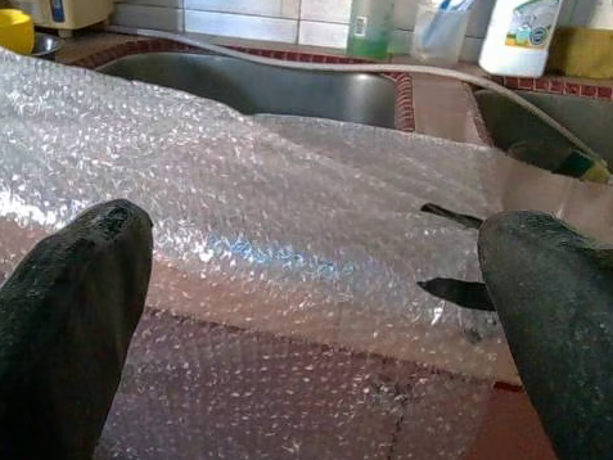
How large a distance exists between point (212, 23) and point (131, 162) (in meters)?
0.543

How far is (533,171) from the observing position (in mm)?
434

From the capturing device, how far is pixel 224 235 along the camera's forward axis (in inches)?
11.92

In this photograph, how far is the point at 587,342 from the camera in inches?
2.86

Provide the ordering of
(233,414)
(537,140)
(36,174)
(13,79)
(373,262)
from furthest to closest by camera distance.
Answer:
(537,140)
(13,79)
(233,414)
(36,174)
(373,262)

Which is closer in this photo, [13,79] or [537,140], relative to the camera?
[13,79]

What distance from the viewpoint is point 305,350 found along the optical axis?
315 mm

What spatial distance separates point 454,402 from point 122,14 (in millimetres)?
777

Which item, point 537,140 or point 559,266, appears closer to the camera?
point 559,266

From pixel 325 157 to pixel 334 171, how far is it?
0.018 metres

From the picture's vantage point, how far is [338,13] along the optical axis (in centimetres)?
76.6

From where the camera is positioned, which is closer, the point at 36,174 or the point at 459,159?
the point at 36,174

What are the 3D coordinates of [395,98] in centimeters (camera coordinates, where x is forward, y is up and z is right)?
(64.5, 16.5, 10.9)

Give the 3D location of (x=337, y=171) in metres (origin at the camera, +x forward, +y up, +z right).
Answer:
(0.342, 0.039, 0.020)

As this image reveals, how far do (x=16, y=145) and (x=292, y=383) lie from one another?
0.253 metres

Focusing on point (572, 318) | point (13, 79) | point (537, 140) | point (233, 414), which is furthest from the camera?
point (537, 140)

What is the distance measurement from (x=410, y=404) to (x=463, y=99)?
0.396 metres

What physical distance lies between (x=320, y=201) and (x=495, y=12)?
0.518 m

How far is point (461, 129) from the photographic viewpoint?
52.2 centimetres

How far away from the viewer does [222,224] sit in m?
0.307

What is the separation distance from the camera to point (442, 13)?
2.213ft

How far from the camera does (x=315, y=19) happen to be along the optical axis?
2.546 ft

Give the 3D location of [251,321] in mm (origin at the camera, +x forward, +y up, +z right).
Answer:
(311, -55, -34)
